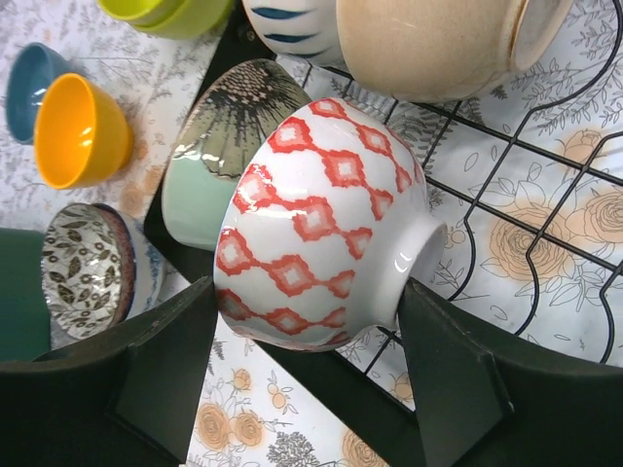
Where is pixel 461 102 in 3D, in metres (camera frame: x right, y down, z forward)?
(0.092, -0.083, 0.233)

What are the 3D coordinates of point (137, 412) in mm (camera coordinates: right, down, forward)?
(-37, 37, 80)

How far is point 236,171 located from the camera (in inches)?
7.08

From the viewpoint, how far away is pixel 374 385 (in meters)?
0.23

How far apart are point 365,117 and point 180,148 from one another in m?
0.09

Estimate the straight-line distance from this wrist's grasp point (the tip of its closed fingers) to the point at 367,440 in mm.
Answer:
91

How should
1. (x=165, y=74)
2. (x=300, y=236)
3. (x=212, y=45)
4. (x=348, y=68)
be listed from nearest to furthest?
(x=300, y=236) → (x=348, y=68) → (x=212, y=45) → (x=165, y=74)

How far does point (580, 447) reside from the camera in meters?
0.05

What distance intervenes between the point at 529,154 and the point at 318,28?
0.13 meters

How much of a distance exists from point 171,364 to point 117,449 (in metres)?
0.03

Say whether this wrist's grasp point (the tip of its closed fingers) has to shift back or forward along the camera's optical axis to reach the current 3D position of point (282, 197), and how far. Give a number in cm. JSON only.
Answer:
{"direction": "back", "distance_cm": 2.3}

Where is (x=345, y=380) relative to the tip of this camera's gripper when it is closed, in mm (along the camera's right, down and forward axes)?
(21, 64, 74)

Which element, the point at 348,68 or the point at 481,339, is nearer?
the point at 481,339

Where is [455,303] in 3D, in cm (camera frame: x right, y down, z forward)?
(8.7, 4.0, 23.3)

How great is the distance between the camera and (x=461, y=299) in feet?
0.76

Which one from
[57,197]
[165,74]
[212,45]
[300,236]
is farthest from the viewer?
[57,197]

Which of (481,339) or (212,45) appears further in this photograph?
(212,45)

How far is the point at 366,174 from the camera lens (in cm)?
13.4

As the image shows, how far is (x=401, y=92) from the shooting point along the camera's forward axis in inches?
7.09

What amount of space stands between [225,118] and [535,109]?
0.503ft

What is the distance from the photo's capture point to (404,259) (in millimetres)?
137

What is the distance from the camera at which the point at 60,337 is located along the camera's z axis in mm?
465

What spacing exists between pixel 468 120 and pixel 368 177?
5.23 inches

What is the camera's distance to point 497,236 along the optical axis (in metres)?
0.22

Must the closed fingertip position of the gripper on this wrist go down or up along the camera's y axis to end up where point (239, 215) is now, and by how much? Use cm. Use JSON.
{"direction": "up", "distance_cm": 2.7}

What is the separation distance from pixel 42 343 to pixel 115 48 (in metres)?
0.36

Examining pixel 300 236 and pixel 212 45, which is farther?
pixel 212 45
